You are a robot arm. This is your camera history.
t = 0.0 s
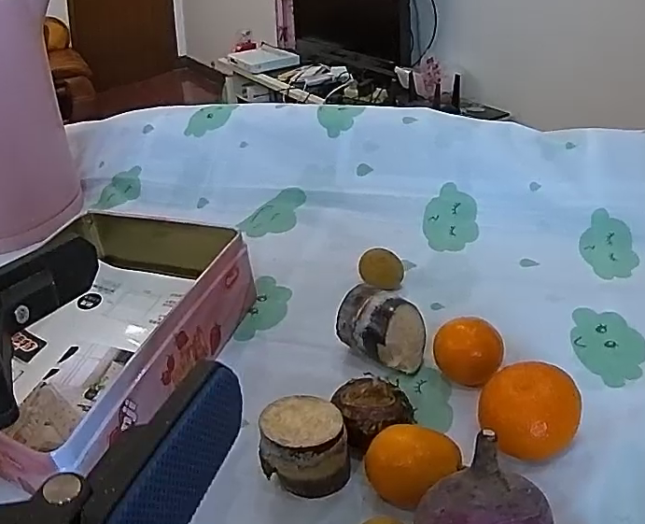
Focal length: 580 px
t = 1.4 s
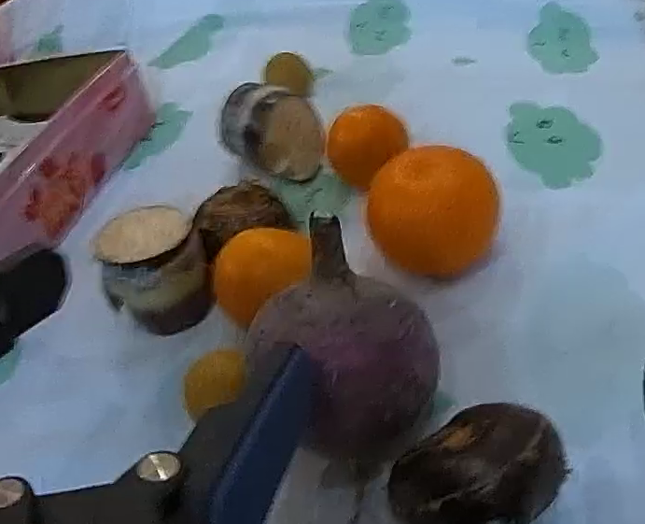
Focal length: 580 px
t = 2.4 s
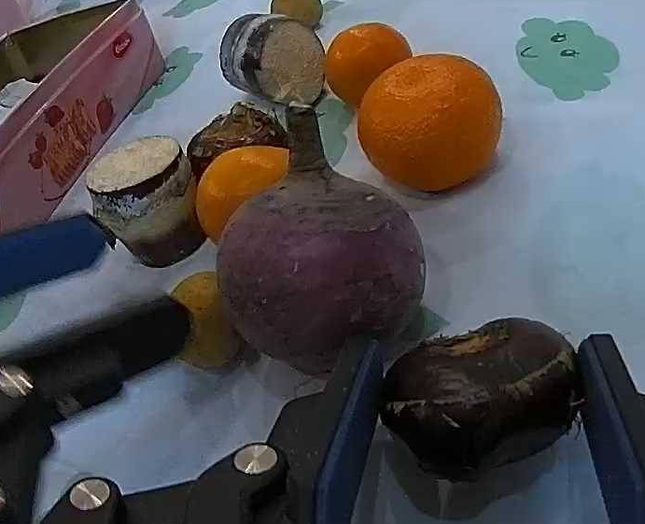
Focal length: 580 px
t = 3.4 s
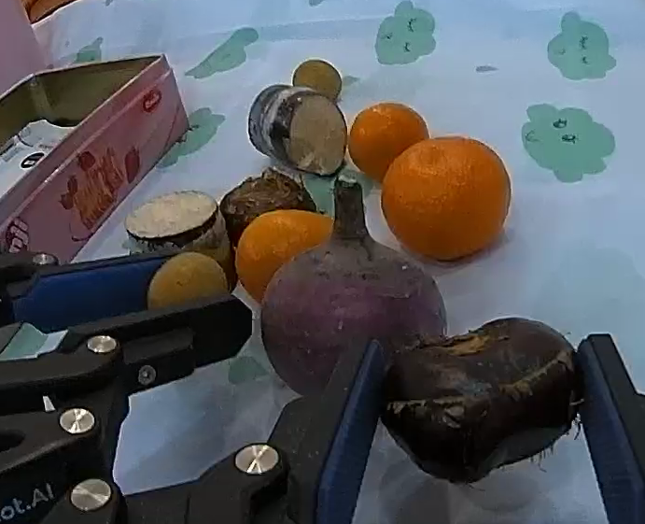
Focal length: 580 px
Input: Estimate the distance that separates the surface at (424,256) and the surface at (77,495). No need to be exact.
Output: About 6 inches
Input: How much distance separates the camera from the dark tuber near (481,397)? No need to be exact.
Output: About 4 inches
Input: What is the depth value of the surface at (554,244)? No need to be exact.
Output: About 8 inches
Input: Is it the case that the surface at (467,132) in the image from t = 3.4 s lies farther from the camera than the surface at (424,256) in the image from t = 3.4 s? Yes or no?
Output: Yes
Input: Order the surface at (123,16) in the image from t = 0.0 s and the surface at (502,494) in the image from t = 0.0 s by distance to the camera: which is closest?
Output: The surface at (502,494) in the image from t = 0.0 s
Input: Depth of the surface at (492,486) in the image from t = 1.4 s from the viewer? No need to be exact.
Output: About 4 inches
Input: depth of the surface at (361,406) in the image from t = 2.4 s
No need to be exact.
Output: About 4 inches
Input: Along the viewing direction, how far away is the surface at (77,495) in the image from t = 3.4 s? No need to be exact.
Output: About 3 inches
